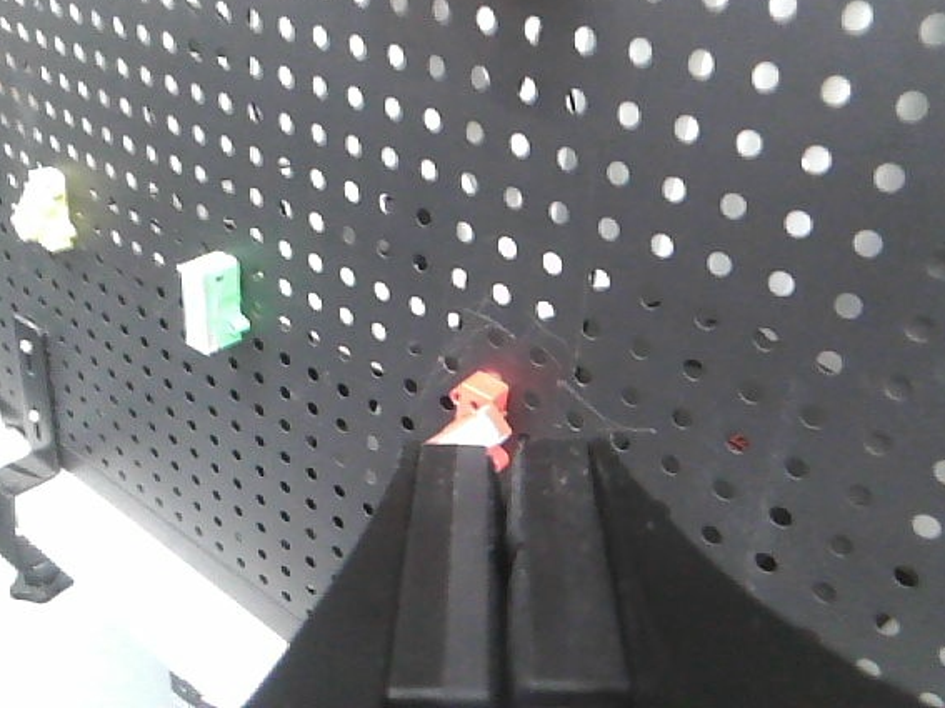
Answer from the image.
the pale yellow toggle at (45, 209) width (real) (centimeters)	2.7
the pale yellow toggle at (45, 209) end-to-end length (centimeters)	3.7
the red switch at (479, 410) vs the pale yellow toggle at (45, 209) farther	pale yellow toggle
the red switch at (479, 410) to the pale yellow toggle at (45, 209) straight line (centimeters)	24.7
